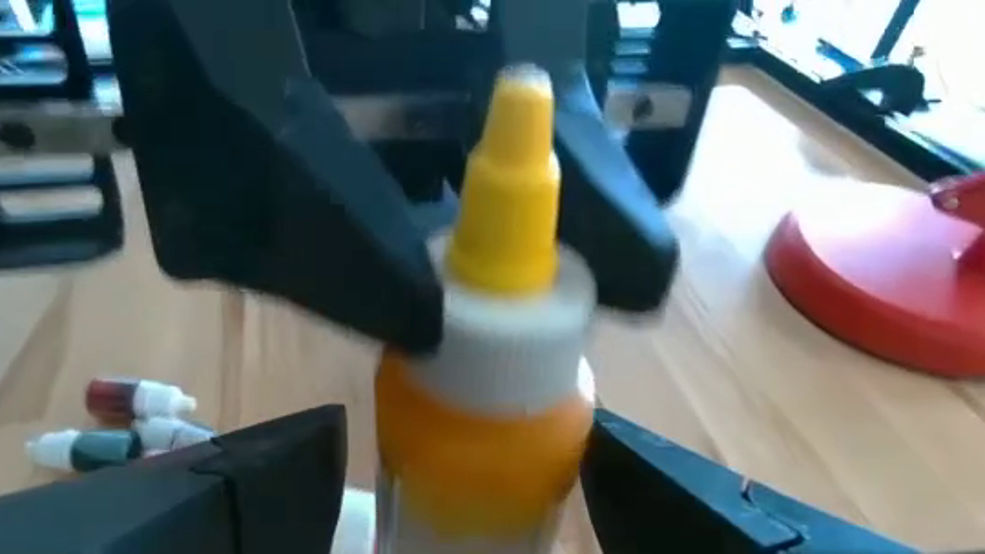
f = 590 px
**Question:** up or down, tool frame, gripper line to the yellow cap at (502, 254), how far
**Answer:** up by 39 millimetres

**Question:** Tool frame: the orange bottle's up/down offset from the tool axis?
**Answer:** up by 18 millimetres

